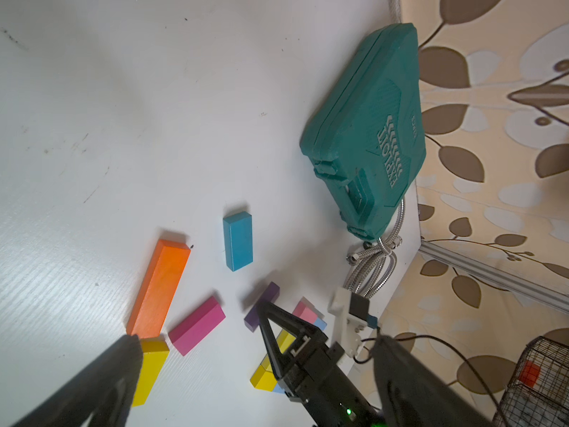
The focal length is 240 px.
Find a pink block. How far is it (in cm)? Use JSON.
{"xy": [187, 334], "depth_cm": 25.9}
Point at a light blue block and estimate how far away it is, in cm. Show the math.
Position in the image: (237, 224)
Endpoints: (236, 214), (240, 268)
Span in pixels = √((240 - 236)² + (268 - 214)²) = 54 px
Physical span ≈ 6.2 cm
Depth = focal length × physical span / span in pixels = 240 × 6.2 / 54 = 27.6 cm
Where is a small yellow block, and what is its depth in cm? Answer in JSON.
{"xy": [263, 380], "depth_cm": 39.2}
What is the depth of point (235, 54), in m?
0.210
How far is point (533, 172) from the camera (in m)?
0.432
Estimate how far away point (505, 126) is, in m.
0.403
